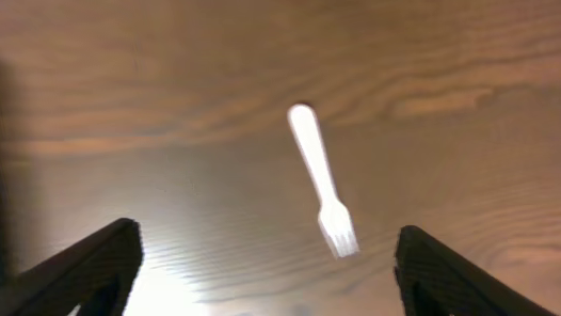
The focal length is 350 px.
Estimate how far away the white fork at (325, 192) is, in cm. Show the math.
Physical size: about 16.6 cm
Opposite edges: (296, 104), (346, 255)
Size in pixels = sqrt((346 - 296)^2 + (255 - 104)^2) = 159 px
Distance = focal length * physical size / size in pixels = 350 * 16.6 / 159 = 36.5 cm
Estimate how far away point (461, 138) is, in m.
0.373
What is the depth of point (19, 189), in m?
0.337
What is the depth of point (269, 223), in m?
0.356
